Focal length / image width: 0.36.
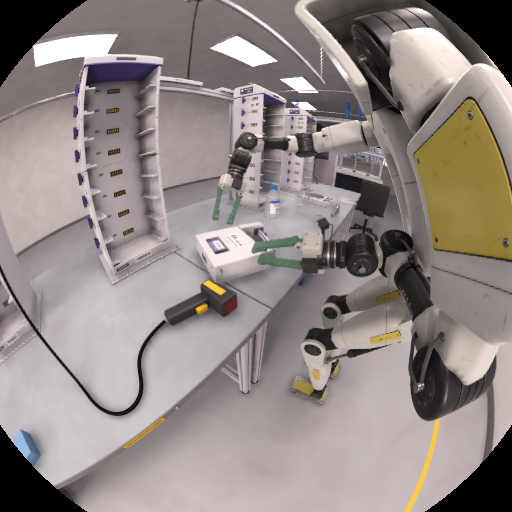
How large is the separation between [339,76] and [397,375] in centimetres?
512.2

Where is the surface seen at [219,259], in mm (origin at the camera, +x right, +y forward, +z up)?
(-98, 491, -9)

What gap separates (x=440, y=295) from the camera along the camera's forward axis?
4.24 inches

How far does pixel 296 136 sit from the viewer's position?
0.683m

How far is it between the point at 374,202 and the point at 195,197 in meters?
3.700

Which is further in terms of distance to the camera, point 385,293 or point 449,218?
point 385,293

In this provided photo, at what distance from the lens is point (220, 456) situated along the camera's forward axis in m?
0.496

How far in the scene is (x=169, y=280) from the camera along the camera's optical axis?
1.661 ft

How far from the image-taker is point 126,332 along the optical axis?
1.100 feet

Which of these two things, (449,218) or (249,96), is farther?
(249,96)

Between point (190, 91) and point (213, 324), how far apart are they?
1.020 metres

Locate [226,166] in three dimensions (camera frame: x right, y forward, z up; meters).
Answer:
(-1.154, 6.589, 3.500)

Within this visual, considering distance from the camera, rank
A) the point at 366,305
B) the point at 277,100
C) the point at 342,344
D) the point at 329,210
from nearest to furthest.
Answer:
the point at 342,344, the point at 366,305, the point at 277,100, the point at 329,210

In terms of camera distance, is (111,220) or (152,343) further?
(111,220)

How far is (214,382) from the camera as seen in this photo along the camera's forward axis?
86.6cm

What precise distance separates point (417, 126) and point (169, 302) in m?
0.565

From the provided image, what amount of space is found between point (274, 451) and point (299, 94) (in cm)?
722.4

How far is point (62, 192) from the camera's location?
239.5 cm

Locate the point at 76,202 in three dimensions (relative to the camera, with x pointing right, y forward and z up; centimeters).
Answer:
(-432.5, 281.2, 128.9)

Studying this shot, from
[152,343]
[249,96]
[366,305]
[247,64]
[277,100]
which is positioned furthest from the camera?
[247,64]

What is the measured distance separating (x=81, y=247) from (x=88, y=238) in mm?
333

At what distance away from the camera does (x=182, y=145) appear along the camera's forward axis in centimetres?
472.3

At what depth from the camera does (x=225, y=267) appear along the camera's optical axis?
48.5 cm
